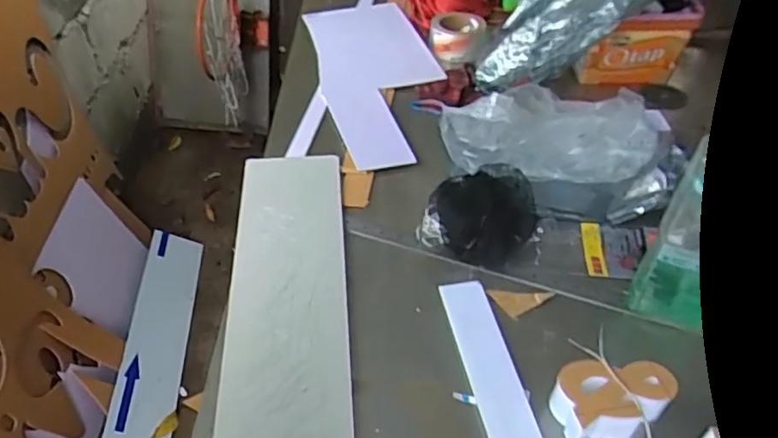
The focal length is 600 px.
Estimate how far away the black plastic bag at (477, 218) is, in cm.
78.5
